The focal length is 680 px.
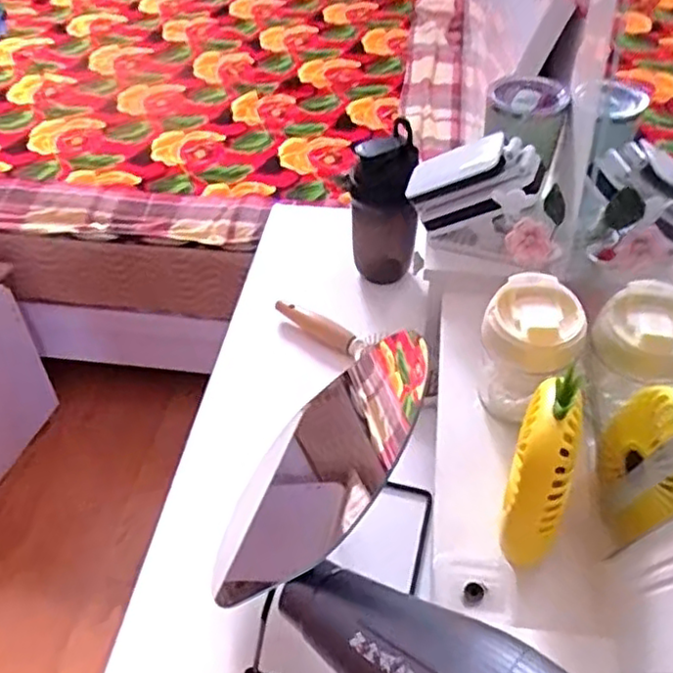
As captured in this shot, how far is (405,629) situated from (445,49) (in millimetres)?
1480

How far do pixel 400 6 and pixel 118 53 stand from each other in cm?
72.8

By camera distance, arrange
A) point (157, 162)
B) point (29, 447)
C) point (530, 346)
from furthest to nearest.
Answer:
point (29, 447), point (157, 162), point (530, 346)

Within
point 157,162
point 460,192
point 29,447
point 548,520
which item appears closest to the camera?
point 548,520

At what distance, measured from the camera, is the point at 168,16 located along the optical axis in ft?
5.51

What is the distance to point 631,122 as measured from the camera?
0.66 meters

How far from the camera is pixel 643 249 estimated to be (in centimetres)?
54.5

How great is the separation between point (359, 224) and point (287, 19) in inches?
51.65

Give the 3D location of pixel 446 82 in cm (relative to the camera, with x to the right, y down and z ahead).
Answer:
(24.5, -56.4, 150.9)

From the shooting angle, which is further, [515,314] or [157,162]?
[157,162]

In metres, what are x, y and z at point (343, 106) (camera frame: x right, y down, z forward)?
(0.016, -0.514, 1.515)

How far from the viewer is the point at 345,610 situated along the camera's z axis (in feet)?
1.26

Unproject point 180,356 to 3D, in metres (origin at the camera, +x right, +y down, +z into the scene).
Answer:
(-0.339, 0.044, 1.477)

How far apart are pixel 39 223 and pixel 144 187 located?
8.16 inches

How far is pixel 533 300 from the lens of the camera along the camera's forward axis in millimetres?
519

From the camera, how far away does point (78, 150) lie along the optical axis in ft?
4.67

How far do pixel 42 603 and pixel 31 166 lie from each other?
0.86 metres

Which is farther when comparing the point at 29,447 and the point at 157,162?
the point at 29,447

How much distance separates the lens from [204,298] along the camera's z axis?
4.444 feet

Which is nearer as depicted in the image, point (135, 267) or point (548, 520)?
point (548, 520)

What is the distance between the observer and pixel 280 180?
4.308 feet

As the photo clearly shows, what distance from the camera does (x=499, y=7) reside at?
128.0cm

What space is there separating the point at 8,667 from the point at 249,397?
0.77 metres
